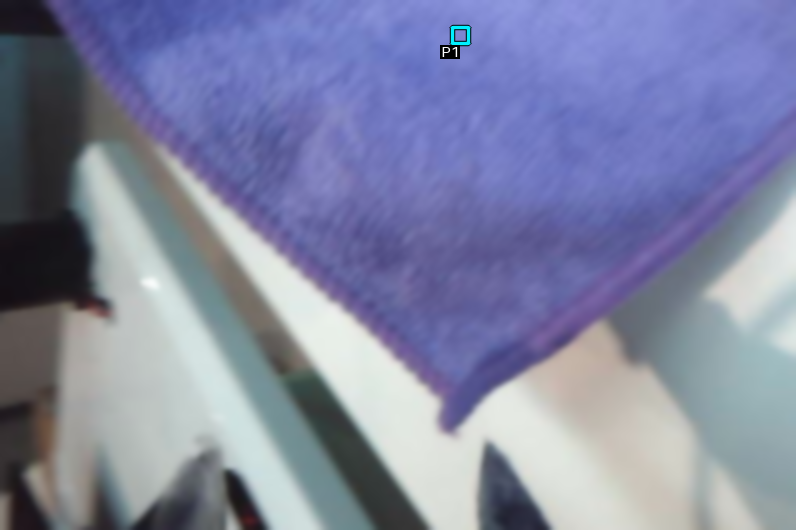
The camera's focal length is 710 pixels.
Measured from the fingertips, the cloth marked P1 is 0.082 meters away.
